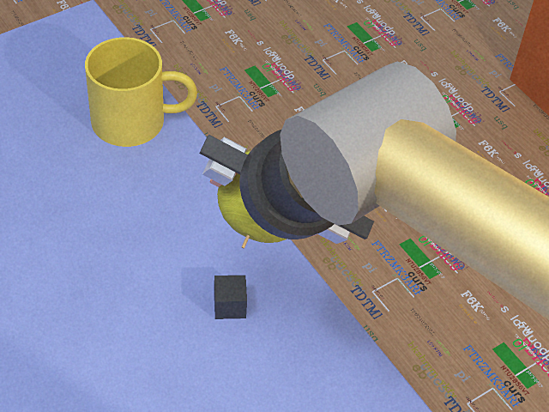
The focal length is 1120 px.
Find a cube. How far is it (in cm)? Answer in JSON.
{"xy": [230, 297], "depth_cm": 106.4}
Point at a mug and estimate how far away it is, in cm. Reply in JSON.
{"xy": [133, 106], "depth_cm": 116.9}
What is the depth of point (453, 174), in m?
0.59
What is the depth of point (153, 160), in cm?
120.6
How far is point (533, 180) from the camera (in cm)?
214.4
